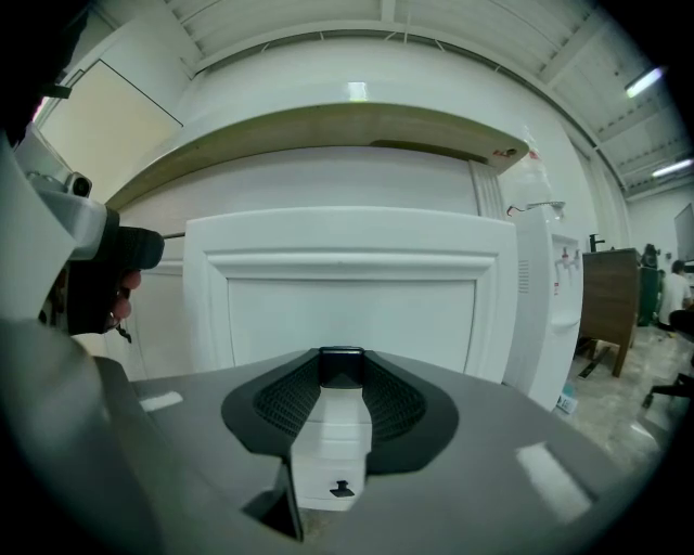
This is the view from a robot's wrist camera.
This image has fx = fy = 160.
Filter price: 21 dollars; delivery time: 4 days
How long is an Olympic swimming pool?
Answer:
An Olympic swimming pool is 50 metres long.
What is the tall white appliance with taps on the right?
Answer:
A water dispenser
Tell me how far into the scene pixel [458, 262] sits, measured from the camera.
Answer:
roughly 11.8 centimeters
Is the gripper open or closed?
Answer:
The gripper looks open, with a gap between its two black jaws.
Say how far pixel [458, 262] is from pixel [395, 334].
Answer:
roughly 7.7 centimeters
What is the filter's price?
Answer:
21 dollars
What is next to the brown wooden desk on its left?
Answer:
A white water dispenser is next to the desk.
